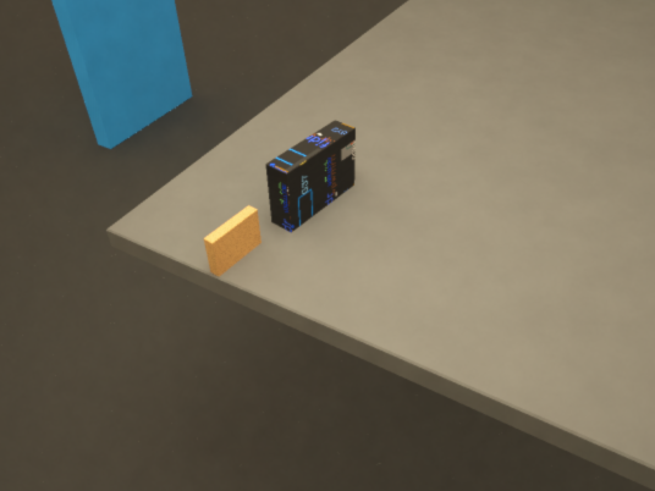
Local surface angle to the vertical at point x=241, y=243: 0 degrees
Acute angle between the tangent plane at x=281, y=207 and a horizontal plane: 90 degrees
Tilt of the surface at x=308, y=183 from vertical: 0 degrees
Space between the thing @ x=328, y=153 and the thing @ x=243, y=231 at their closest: 3 cm
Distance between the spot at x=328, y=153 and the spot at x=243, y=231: 14 cm
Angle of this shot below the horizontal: 41 degrees
